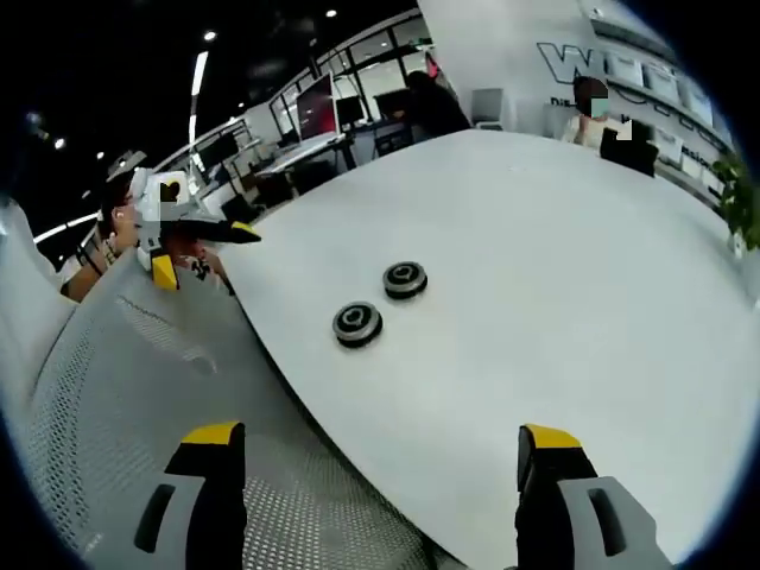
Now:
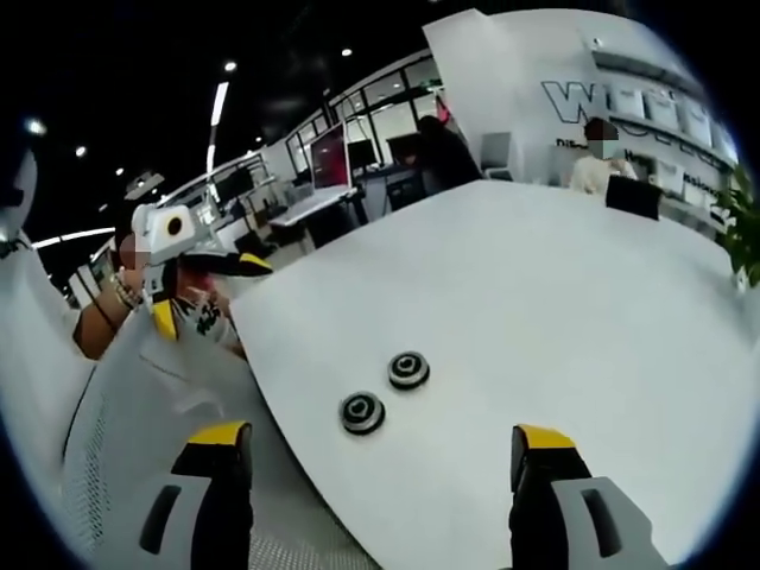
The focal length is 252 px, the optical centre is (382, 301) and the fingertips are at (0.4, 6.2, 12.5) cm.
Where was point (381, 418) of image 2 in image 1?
[378, 327]
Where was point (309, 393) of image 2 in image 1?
[300, 314]
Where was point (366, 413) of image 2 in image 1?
[361, 322]
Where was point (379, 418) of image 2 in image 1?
[376, 327]
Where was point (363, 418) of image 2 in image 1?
[359, 327]
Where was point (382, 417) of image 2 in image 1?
[379, 326]
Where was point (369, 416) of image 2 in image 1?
[365, 324]
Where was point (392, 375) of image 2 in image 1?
[388, 284]
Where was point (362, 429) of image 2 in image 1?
[357, 339]
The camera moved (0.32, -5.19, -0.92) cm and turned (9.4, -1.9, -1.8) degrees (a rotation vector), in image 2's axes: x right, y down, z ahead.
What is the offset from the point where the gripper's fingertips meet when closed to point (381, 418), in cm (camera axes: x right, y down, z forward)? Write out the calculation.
Match in image 1: (378, 327)
Lens distortion: too large to triangulate
Estimated depth ≈ 21.5 cm
Right of the camera ≈ -0.1 cm
Down from the camera ≈ 10.8 cm
From the fingertips = (right, down, depth) - fingertips = (-0.1, 10.8, 21.5) - (0.4, 6.2, 12.5) = (-0.5, 4.6, 9.0) cm
If I closed now, would that point be between the fingertips? no
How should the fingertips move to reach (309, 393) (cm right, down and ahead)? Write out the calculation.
Match in image 1: (300, 314)
Lens distortion: too large to triangulate
Estimated depth ≈ 27.2 cm
Right of the camera ≈ -8.6 cm
Down from the camera ≈ 10.8 cm
From the fingertips = (right, down, depth) - fingertips = (-8.6, 10.8, 27.2) - (0.4, 6.2, 12.5) = (-9.0, 4.6, 14.7) cm
If I closed now, would that point be between the fingertips? no
